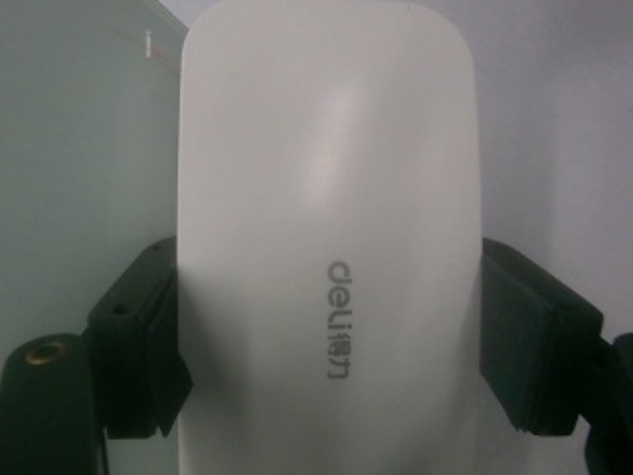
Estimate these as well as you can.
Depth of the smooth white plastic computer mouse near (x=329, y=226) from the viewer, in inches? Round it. 3 inches.
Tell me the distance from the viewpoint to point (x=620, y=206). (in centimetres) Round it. 16 centimetres.
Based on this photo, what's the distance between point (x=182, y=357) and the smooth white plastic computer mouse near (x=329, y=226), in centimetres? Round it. 4 centimetres.
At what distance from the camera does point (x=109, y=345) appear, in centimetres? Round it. 6 centimetres.
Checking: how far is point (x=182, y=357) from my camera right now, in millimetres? 81 millimetres.
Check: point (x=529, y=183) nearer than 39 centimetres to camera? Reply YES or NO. YES.
